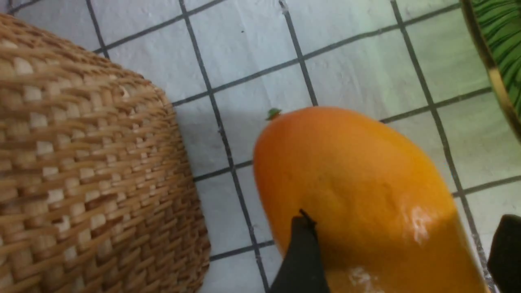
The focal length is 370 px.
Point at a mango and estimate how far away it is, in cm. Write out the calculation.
Location: (358, 195)
Edges: (261, 199), (453, 199)
Size in the image = 453 - 261 = 192 px
True size ≈ 6.2 cm
Distance = focal length · true size / size in the image = 370 · 6.2 / 192 = 11.9 cm
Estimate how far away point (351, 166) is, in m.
0.112
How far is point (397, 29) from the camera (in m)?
0.180
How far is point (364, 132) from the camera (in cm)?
12.0
